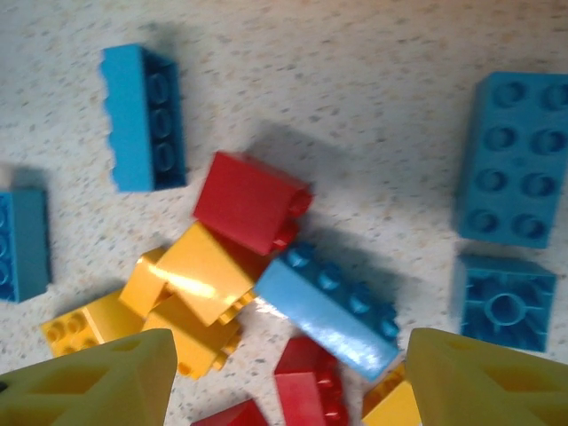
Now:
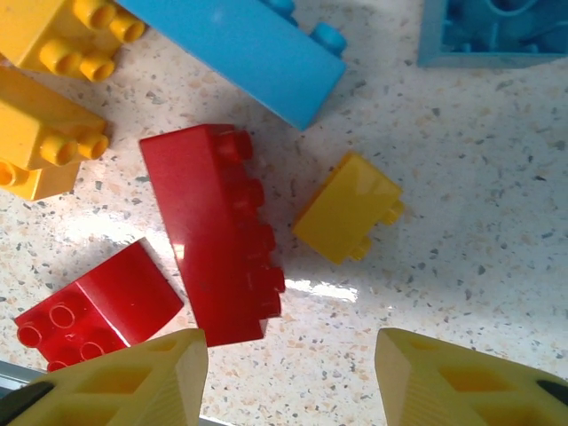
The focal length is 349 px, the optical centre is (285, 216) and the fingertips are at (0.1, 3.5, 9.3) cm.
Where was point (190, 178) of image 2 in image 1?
[302, 398]
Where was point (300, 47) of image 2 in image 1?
[370, 339]
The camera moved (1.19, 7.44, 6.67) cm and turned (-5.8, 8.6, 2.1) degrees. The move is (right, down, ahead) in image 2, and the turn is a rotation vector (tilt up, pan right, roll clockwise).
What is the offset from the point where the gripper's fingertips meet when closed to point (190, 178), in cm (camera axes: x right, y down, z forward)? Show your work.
Same point in image 1: (302, 398)
Lens distortion: small
Corrected for the turn = (302, 398) rotated by (5.8, -8.6, -2.1) degrees = (256, 356)
Disparity in y = 356 - 178 = 178 px
Pixels from centre = 356 - 216 = 140 px
Depth = (focal length × move down - pixels from centre × move ahead) / disparity = (349 × 7.44 - 140 × 6.67) / 178 = (2596.56 - 933.8) / 178 = 1662.76 / 178 = 9.3 cm
Right of the camera = (x - centre x) × depth / focal length = (190 - 285) × 9.3 / 349 = -2.5 cm
Down from the camera = (y - centre y) × depth / focal length = (178 - 216) × 9.3 / 349 = -1.0 cm
From the fingertips = (right, down, depth) - fingertips = (-2.5, -1.0, 9.3) - (0.1, 3.5, 9.3) = (-2.6, -4.5, 0.0) cm
Would closing now pinch that exact spot? no
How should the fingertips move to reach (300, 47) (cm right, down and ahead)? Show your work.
Same point in image 1: (370, 339)
Lens distortion: small
Corrected for the turn = (370, 339) rotated by (5.8, -8.6, -2.1) degrees = (318, 296)
Disparity in y = 296 - 47 = 249 px
Pixels from centre = 296 - 216 = 80 px
Depth = (focal length × move down - pixels from centre × move ahead) / disparity = (349 × 7.44 - 80 × 6.67) / 249 = (2596.56 - 533.6) / 249 = 2062.96 / 249 = 8.3 cm
Right of the camera = (x - centre x) × depth / focal length = (300 - 285) × 8.3 / 349 = 0.4 cm
Down from the camera = (y - centre y) × depth / focal length = (47 - 216) × 8.3 / 349 = -4.0 cm
From the fingertips = (right, down, depth) - fingertips = (0.4, -4.0, 8.3) - (0.1, 3.5, 9.3) = (0.3, -7.5, -1.0) cm
Would closing now pinch that exact spot? no
